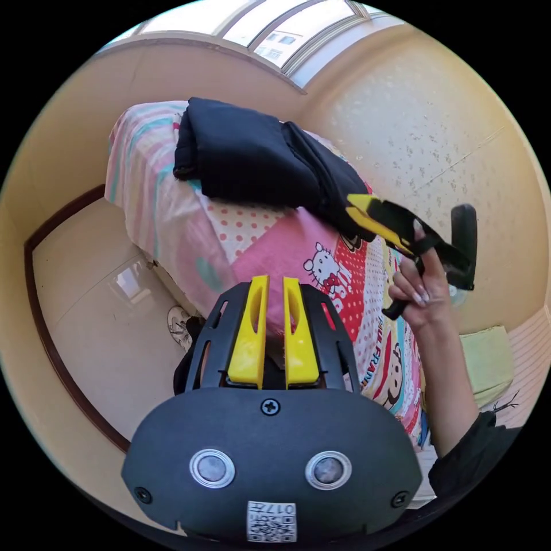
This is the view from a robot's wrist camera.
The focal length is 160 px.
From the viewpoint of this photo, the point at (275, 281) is 23.3 cm away.
